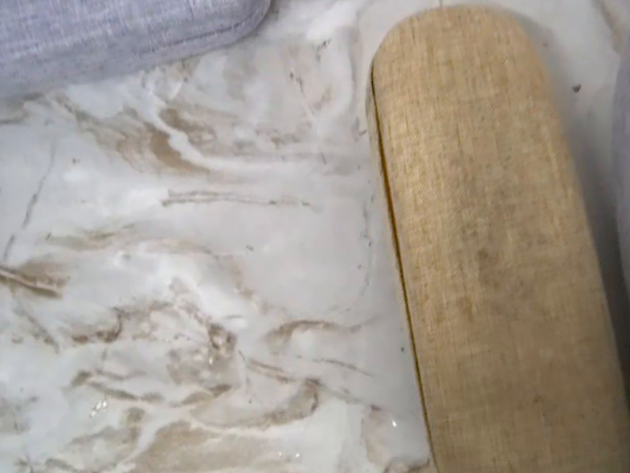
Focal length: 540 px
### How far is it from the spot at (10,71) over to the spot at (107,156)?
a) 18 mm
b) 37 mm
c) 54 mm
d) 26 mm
b

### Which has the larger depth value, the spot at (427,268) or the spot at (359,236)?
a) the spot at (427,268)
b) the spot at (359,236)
b

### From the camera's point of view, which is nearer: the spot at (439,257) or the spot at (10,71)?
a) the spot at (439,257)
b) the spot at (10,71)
a

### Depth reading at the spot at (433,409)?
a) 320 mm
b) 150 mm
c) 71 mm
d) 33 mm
b

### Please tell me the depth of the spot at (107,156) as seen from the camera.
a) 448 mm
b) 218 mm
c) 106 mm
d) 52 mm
b

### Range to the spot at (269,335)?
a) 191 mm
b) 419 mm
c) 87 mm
a

